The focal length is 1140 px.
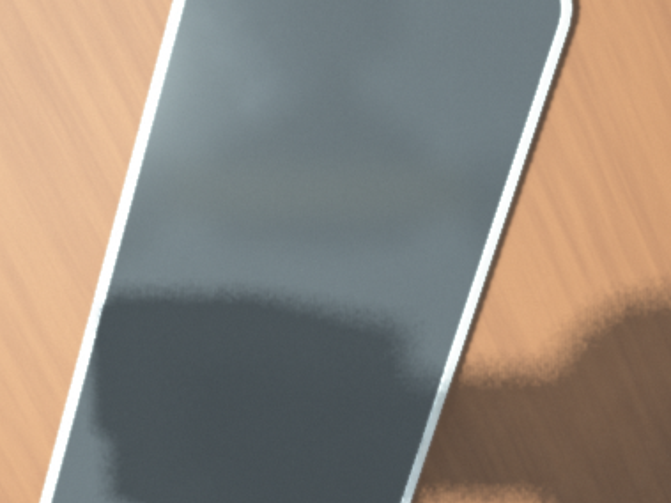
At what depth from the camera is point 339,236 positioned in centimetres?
20.9

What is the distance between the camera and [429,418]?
21.6 centimetres

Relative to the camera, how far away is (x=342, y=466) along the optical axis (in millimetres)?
218

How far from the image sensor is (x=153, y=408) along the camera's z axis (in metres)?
0.216

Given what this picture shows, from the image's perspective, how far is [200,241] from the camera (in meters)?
0.209

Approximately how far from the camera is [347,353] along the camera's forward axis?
0.213m

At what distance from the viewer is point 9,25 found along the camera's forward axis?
210 millimetres
